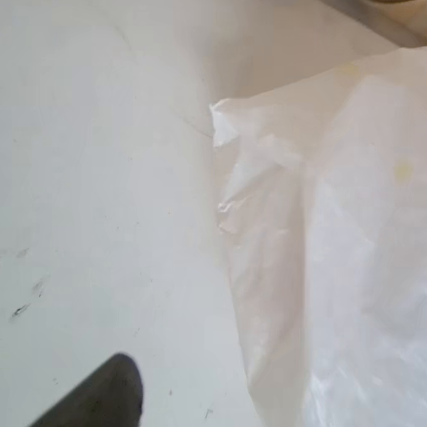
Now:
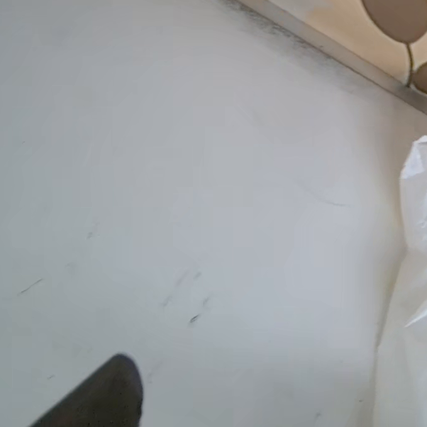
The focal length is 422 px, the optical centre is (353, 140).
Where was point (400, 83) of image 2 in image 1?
out of view
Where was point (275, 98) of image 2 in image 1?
[147, 3]
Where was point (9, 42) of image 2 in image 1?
out of view
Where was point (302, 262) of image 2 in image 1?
[187, 223]
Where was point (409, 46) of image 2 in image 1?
out of view
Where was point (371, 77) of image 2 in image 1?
out of view
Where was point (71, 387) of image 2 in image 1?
out of view
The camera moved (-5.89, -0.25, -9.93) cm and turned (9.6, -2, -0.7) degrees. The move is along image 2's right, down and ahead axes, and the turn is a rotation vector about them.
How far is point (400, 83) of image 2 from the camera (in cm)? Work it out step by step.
In image 1: out of view, so can't triangulate
Depth by eye ≈ 52.0 cm
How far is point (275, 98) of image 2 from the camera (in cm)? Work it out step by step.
In image 1: (147, 3)
Lens distortion: small, but non-square pixels can throw off triangulation
Depth by eye ≈ 41.6 cm
